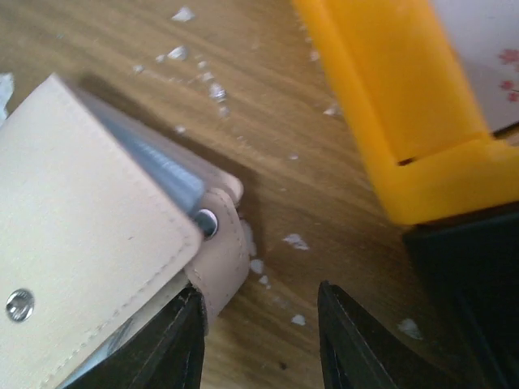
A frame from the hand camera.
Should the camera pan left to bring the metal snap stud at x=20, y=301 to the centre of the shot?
yes
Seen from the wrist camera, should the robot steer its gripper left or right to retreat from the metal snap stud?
right
